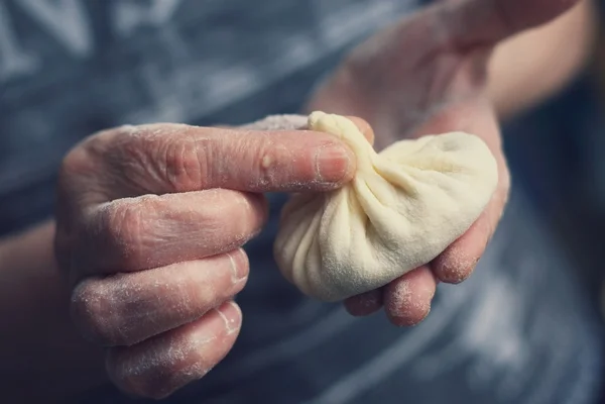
**Give me the width of the raw dough dumpling seen at (383, 211), please.
[A] 74 mm
[B] 107 mm**
A

